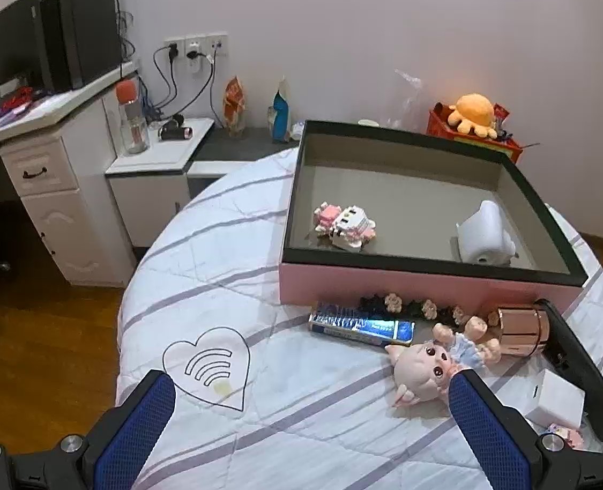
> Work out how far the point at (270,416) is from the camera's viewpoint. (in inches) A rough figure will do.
7
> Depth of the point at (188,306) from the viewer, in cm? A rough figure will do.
25
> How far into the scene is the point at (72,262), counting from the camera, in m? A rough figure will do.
1.04
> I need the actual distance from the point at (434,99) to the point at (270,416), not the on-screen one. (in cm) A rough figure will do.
126
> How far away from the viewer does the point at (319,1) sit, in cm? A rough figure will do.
91
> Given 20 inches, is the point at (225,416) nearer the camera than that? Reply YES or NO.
YES
